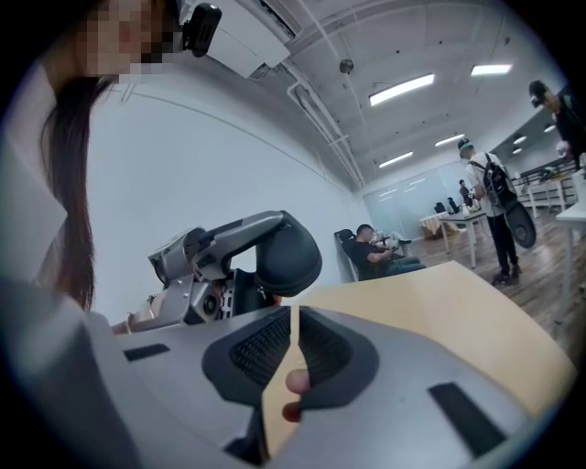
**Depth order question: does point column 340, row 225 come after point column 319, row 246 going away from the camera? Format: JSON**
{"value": true}

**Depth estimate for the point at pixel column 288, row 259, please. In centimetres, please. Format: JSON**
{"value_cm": 13}

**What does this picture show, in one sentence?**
A fisheye view over a grey and black gripper shows a pale yellow tabletop in a bright, white-walled room, with a long-haired person close by on the left and other people in the background.

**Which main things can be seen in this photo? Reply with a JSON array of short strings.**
["gripper", "robotic device", "table", "people", "chair", "backpack", "ceiling lights", "white wall", "wooden floor"]

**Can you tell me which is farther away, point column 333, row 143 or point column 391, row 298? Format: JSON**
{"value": "point column 333, row 143"}

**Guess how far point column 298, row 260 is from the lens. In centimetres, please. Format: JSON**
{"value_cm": 13}

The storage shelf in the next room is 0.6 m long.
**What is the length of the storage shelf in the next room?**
0.6 m

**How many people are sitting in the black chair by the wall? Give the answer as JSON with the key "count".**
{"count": 1}

